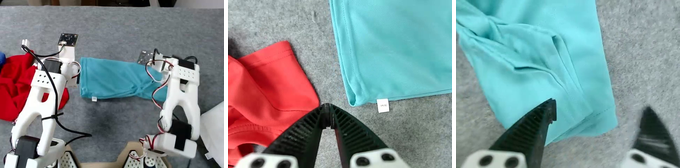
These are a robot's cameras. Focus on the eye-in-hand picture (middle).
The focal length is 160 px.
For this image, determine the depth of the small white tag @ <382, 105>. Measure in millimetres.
About 212 mm from the camera.
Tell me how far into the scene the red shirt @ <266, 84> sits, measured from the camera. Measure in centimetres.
It's about 20.4 cm away.
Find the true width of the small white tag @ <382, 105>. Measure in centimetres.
1.5 cm wide.
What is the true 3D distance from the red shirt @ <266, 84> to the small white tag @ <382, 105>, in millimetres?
approx 153 mm
